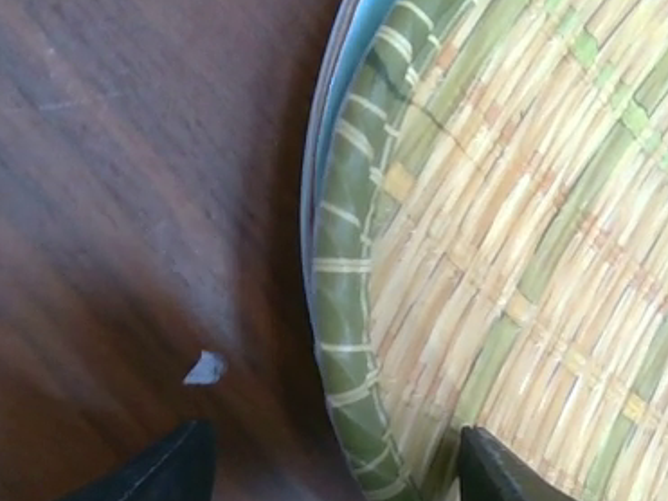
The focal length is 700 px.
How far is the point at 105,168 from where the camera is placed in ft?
0.47

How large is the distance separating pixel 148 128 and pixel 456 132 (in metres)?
0.06

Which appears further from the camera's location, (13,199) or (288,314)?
(288,314)

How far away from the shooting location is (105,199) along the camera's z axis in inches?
5.64

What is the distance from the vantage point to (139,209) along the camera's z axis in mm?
146

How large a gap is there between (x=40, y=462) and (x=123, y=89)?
2.98 inches

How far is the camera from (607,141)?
0.17 meters

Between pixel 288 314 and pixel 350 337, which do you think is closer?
pixel 350 337

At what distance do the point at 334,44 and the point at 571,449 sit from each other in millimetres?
106

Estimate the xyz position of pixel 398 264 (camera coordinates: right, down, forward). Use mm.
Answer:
(14, 3, 146)

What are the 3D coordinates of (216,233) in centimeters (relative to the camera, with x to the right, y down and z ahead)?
(-2.5, -0.3, 15.1)

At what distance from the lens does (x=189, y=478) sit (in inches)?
5.01

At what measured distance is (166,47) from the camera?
0.15m

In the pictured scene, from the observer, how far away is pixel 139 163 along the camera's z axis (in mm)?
146

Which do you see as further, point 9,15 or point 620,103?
point 620,103

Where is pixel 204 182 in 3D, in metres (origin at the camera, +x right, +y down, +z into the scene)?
(-0.027, -0.014, 0.150)

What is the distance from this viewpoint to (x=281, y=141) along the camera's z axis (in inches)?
6.15

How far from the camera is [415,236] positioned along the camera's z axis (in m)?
0.15

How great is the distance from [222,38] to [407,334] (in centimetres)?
7.2

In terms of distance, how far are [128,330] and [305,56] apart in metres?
0.07
